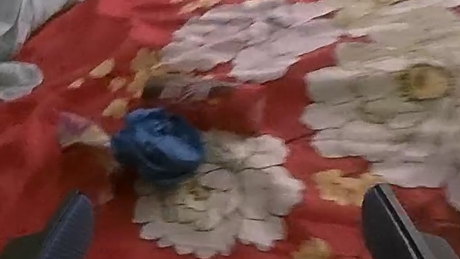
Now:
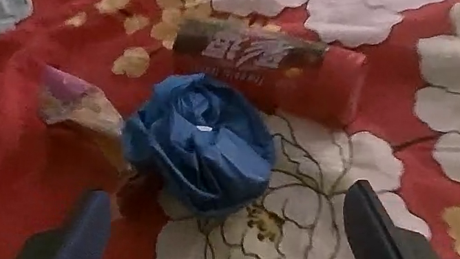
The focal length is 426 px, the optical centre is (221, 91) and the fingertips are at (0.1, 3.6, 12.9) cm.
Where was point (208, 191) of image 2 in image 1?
[160, 167]
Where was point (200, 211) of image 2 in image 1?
[157, 182]
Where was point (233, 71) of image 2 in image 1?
[179, 105]
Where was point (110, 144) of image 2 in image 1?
[103, 152]
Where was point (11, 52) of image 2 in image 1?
[32, 107]
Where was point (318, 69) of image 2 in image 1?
[229, 98]
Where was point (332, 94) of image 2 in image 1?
[242, 114]
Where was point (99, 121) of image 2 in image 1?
[96, 140]
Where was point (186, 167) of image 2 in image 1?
[146, 156]
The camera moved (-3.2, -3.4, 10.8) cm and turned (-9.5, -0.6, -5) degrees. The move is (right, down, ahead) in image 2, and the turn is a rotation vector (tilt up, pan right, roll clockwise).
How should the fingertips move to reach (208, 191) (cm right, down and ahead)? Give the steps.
Same point in image 1: (160, 167)
Lens distortion: small
With the camera's turn undone = (160, 167) rotated by (9.5, 0.6, 5) degrees = (162, 90)
Parallax in y = 90 - 191 = -101 px
Pixels from centre = 90 - 91 = -1 px
Depth = (focal length · move down - pixels from centre · move ahead) / parallax = (426 · (-3.4) - (-1) · 10.8) / (-101) = (-1448.4 - (-10.8)) / (-101) = -1437.6 / (-101) = 14.2 cm
Right of the camera = (x - centre x) · depth / focal length = (208 - 221) · 14.2 / 426 = -0.4 cm
Down from the camera = (y - centre y) · depth / focal length = (191 - 91) · 14.2 / 426 = 3.3 cm
From the fingertips = (right, down, depth) - fingertips = (-0.4, 3.3, 14.2) - (0.1, 3.6, 12.9) = (-0.5, -0.3, 1.3) cm
Would the fingertips close on that exact spot? maybe
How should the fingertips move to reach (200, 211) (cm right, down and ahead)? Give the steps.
Same point in image 1: (157, 182)
Lens distortion: small
With the camera's turn undone = (157, 182) rotated by (9.5, 0.6, 5) degrees = (158, 104)
Parallax in y = 104 - 211 = -107 px
Pixels from centre = 104 - 91 = 13 px
Depth = (focal length · move down - pixels from centre · move ahead) / parallax = (426 · (-3.4) - 13 · 10.8) / (-107) = (-1448.4 - 140.4) / (-107) = -1588.8 / (-107) = 14.8 cm
Right of the camera = (x - centre x) · depth / focal length = (200 - 221) · 14.8 / 426 = -0.7 cm
Down from the camera = (y - centre y) · depth / focal length = (211 - 91) · 14.8 / 426 = 4.2 cm
From the fingertips = (right, down, depth) - fingertips = (-0.7, 4.2, 14.8) - (0.1, 3.6, 12.9) = (-0.8, 0.6, 1.9) cm
Would the fingertips close on that exact spot? no
